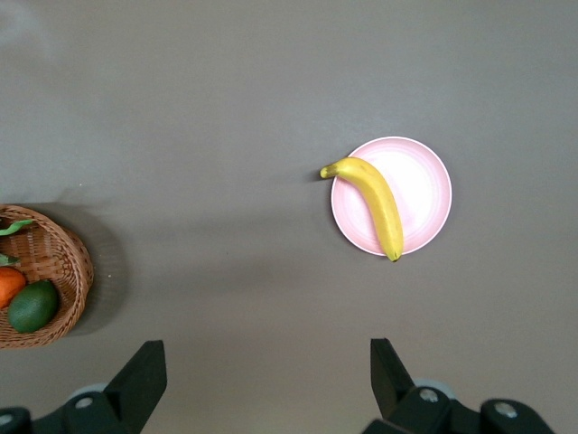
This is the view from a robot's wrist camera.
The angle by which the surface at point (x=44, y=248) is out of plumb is 87°.
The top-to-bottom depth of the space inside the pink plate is 1.3 cm.
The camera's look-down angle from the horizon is 82°.
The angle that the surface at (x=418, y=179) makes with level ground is 4°.
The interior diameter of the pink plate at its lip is 18.1 cm.
